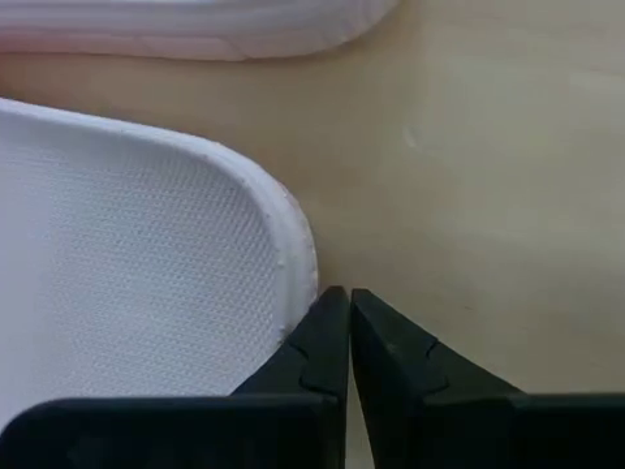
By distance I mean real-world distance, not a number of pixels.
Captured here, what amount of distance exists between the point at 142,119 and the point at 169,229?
0.035 m

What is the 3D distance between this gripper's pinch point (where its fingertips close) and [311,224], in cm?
2.5

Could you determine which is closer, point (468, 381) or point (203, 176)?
point (468, 381)

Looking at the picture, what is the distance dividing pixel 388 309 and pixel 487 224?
0.119 ft

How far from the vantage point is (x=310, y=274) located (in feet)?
0.367

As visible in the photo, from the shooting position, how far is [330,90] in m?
0.114

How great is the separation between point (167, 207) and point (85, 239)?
2.8 centimetres

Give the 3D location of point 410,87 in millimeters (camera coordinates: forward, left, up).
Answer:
(110, -26, 38)

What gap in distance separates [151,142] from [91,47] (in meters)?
0.039

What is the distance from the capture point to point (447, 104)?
10.9 centimetres

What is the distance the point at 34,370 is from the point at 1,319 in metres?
0.018

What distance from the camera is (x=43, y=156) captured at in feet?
0.407

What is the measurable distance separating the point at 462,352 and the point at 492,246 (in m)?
0.028

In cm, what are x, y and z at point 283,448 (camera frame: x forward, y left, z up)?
(3.6, 0.2, -1.8)

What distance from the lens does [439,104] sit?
10.9 cm

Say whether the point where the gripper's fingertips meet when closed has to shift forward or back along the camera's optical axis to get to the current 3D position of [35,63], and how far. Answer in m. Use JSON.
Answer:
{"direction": "forward", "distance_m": 0.025}

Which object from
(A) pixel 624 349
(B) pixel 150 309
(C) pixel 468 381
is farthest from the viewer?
(B) pixel 150 309

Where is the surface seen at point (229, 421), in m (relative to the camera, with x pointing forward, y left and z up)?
(0.035, 0.007, -0.015)

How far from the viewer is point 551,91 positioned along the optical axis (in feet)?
0.342

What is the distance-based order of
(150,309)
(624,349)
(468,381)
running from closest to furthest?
(468,381) → (624,349) → (150,309)

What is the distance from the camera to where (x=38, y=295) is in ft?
0.416

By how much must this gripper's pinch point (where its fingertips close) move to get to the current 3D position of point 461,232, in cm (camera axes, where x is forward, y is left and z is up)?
(-0.2, -2.6, 1.9)

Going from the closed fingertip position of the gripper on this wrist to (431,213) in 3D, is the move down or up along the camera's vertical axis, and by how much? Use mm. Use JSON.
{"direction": "up", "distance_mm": 24}

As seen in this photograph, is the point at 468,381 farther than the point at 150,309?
No

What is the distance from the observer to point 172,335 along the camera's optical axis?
0.394ft

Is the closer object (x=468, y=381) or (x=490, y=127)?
(x=468, y=381)

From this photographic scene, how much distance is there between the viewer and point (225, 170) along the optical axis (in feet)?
0.371
